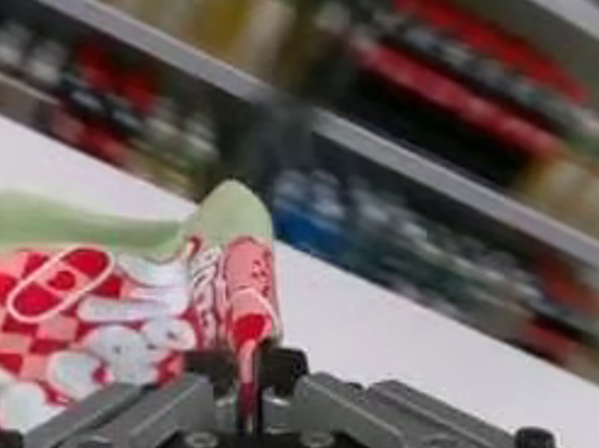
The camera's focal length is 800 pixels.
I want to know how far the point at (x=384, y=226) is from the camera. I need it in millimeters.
About 1520mm
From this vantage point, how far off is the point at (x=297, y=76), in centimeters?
About 123.9cm
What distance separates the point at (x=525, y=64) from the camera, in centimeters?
About 141.6cm
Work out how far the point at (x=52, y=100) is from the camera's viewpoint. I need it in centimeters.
About 126.4cm
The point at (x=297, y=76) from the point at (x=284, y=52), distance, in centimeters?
About 7.2cm
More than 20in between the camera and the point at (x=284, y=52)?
Yes
